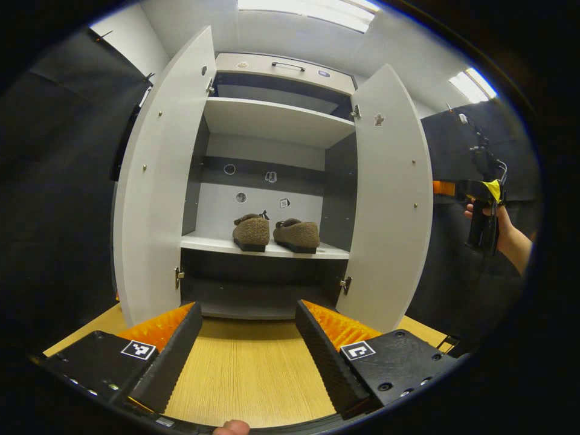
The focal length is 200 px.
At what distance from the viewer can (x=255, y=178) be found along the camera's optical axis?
69.4 centimetres

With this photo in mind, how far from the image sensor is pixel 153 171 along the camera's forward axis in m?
0.237

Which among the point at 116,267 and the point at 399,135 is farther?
the point at 399,135

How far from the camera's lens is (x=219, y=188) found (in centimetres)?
65.2

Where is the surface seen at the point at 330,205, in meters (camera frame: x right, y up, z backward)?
(0.154, 0.052, -0.714)

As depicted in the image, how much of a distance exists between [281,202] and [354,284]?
43.2 centimetres

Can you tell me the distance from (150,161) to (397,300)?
542 millimetres

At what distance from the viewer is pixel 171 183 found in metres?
0.328

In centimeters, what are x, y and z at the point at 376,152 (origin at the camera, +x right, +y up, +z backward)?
(24.1, 19.5, -46.1)

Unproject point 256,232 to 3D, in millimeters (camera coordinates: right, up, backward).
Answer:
(-74, -39, -423)

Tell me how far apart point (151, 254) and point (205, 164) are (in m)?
0.476

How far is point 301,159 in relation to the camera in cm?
74.9

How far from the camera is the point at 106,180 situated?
2.291 ft

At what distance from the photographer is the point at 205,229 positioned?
2.133ft

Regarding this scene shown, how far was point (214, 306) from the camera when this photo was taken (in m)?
0.465

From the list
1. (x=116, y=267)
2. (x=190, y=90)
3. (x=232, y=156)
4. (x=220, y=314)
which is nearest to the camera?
(x=116, y=267)

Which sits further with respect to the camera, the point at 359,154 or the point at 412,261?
the point at 359,154

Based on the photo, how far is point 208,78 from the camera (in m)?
0.401

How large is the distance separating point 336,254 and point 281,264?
0.284 meters

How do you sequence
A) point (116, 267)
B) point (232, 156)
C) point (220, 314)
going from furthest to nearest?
point (232, 156) → point (220, 314) → point (116, 267)

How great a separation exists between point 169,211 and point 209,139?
16.71 inches

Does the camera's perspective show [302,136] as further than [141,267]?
Yes

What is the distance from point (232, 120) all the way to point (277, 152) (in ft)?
0.746
